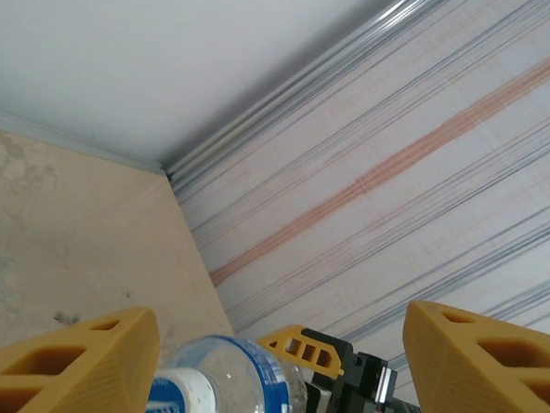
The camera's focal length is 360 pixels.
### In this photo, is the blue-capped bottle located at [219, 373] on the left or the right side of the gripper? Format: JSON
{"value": "left"}

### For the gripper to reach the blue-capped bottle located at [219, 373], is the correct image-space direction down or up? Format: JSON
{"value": "down"}

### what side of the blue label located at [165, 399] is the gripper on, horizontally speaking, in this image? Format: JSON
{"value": "right"}

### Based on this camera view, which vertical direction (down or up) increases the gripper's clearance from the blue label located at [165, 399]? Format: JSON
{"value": "up"}

